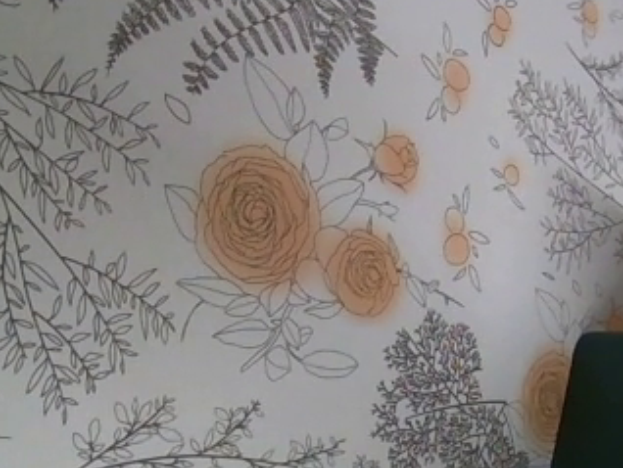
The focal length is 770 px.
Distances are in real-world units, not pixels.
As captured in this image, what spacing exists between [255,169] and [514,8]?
0.138 m

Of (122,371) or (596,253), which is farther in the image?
(596,253)

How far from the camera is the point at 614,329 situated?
12.43 inches

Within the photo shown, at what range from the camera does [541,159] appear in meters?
0.295

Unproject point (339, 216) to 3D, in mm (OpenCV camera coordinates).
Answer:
(9, -5, 232)

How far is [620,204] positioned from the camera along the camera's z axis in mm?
327

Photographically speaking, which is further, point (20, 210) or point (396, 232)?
point (396, 232)

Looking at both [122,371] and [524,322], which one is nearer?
[122,371]

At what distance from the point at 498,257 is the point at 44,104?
6.46 inches

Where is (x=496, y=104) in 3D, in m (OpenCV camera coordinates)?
(0.068, -0.047, 0.282)

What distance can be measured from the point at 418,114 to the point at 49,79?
121 millimetres

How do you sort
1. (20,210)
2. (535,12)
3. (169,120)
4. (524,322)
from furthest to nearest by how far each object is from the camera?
(535,12) > (524,322) > (169,120) > (20,210)

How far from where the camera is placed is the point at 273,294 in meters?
0.215

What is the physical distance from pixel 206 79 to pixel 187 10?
0.018 m

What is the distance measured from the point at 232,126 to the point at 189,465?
9.1cm

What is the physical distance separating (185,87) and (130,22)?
0.021 meters

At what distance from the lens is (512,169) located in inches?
11.17

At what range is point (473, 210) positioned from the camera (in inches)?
10.58

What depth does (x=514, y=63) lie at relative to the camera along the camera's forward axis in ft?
0.952

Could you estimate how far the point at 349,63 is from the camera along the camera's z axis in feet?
0.789

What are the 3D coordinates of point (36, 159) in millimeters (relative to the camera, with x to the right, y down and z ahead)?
(-63, -17, 180)

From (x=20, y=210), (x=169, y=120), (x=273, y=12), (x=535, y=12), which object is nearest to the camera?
(x=20, y=210)

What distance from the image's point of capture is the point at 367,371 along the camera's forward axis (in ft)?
0.764
